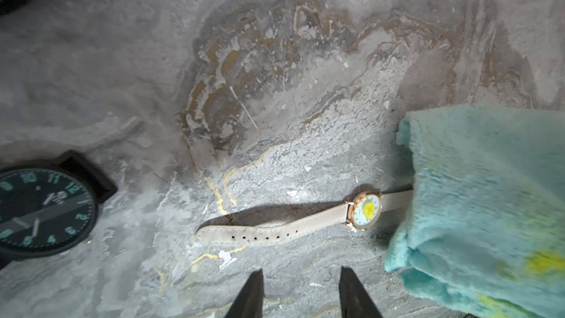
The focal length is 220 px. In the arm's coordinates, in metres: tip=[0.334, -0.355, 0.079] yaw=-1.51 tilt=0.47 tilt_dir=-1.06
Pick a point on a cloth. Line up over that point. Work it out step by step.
Cloth: pixel (505, 245)
Where the gripper would land: (265, 211)
Offset right in the image ~ 0.116 m
Offset up in the image ~ -0.007 m
Image right, in the arm's axes = (cos(yaw), sin(yaw)) = (cos(-1.51), sin(-1.51)) = (0.061, -0.998)
Image up, in the arm's axes = (-sin(yaw), cos(yaw)) = (0.998, 0.061)
Move = offset right * image right + offset up * image up = 0.116 * (0.061, -0.998) + (-0.007) * (0.998, 0.061) = (0.000, -0.116) m
Target = tip + move = (0.334, -0.355) + (0.000, -0.116) = (0.334, -0.471) m
Length of the move = sqrt(0.000**2 + (-0.116)**2) = 0.116 m
Already lined up (within 0.02 m)? 0.116 >= 0.02, so no
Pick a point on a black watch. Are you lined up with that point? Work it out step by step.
Black watch: pixel (49, 195)
Where the gripper would land: (265, 211)
Offset right in the image ~ -0.096 m
Offset up in the image ~ 0.033 m
Image right, in the arm's axes = (cos(yaw), sin(yaw)) = (cos(-1.51), sin(-1.51)) = (0.061, -0.998)
Image up, in the arm's axes = (-sin(yaw), cos(yaw)) = (0.998, 0.061)
Move = offset right * image right + offset up * image up = -0.096 * (0.061, -0.998) + 0.033 * (0.998, 0.061) = (0.027, 0.098) m
Target = tip + move = (0.334, -0.355) + (0.027, 0.098) = (0.361, -0.257) m
Length of the move = sqrt(0.027**2 + 0.098**2) = 0.102 m
Lined up (within 0.02 m)? 0.102 >= 0.02, so no
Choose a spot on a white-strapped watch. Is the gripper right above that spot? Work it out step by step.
White-strapped watch: pixel (358, 212)
Where the gripper would land: (265, 211)
Offset right in the image ~ 0.071 m
Offset up in the image ~ -0.014 m
Image right, in the arm's axes = (cos(yaw), sin(yaw)) = (cos(-1.51), sin(-1.51)) = (0.061, -0.998)
Image up, in the arm's axes = (-sin(yaw), cos(yaw)) = (0.998, 0.061)
Move = offset right * image right + offset up * image up = 0.071 * (0.061, -0.998) + (-0.014) * (0.998, 0.061) = (-0.010, -0.072) m
Target = tip + move = (0.334, -0.355) + (-0.010, -0.072) = (0.324, -0.427) m
Length of the move = sqrt((-0.010)**2 + (-0.072)**2) = 0.073 m
Lined up (within 0.02 m)? 0.073 >= 0.02, so no
